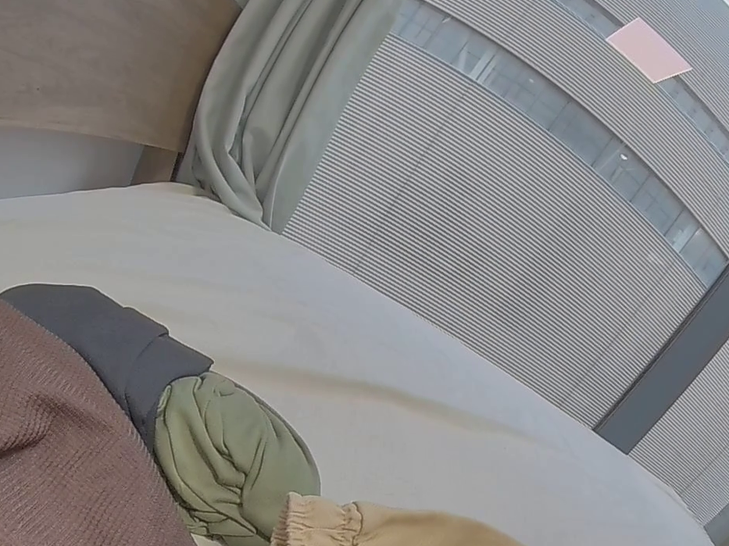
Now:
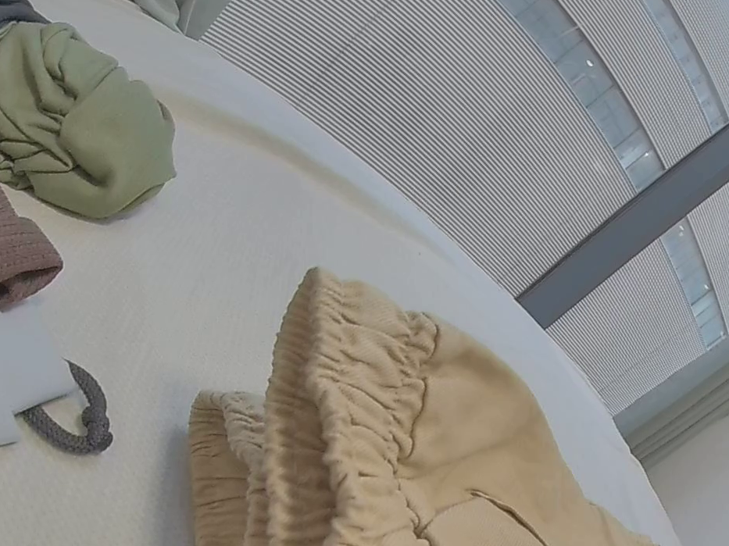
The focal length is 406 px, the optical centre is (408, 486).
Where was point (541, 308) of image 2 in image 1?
[632, 420]
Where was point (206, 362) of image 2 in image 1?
out of view
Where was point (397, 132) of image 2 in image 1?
[474, 279]
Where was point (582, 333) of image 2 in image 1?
[675, 436]
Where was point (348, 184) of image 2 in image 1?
[447, 389]
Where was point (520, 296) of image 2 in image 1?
[610, 410]
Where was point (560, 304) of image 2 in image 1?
[649, 413]
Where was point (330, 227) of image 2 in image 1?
[442, 459]
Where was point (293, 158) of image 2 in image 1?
[400, 380]
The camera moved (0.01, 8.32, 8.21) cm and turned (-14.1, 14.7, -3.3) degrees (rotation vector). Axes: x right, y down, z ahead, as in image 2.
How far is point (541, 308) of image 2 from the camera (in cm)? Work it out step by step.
In image 1: (632, 420)
Lens distortion: too large to triangulate
Depth by eye ≈ 128.9 cm
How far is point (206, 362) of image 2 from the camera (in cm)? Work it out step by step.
In image 1: out of view, so can't triangulate
Depth by eye ≈ 12.5 cm
